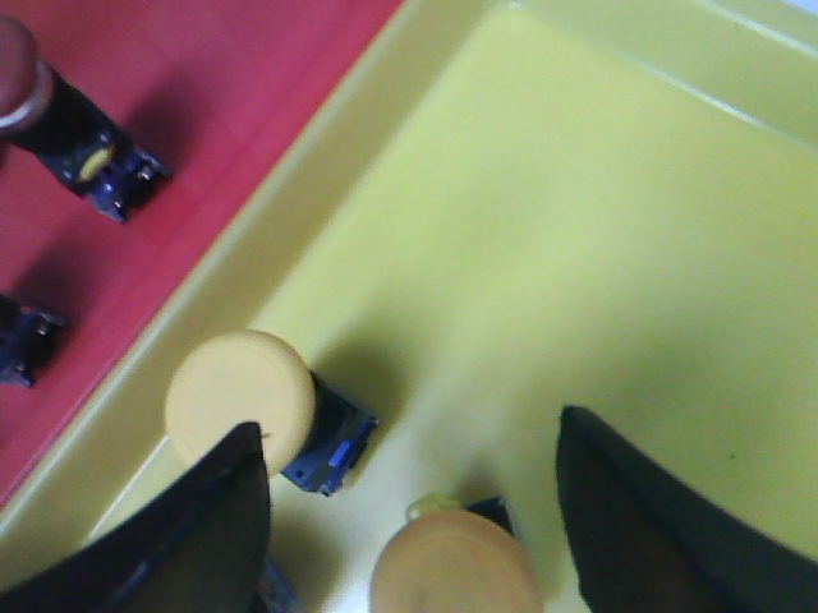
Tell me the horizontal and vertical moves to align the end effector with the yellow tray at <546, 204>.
Right 1.9 inches, then up 0.7 inches.
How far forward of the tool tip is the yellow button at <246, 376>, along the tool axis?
1.6 inches.
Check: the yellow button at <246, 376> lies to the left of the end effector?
Yes.
